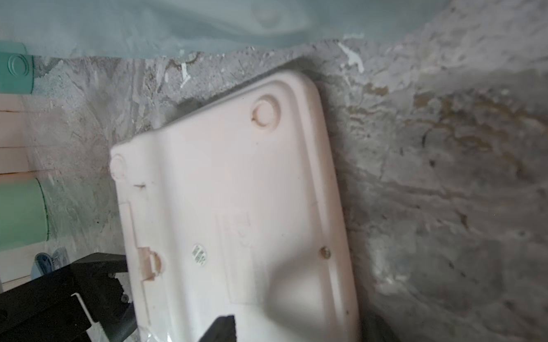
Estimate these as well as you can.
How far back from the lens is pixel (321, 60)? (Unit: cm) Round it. Depth: 10 centimetres.
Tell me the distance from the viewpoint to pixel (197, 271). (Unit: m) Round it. Roughly 0.12 metres.
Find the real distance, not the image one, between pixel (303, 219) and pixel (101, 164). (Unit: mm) About 251 millimetres apart.
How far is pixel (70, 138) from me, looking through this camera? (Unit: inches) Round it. Close to 13 inches.
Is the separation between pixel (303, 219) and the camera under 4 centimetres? No
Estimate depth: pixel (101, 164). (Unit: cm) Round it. Pixel (101, 164) sits about 27 centimetres away.
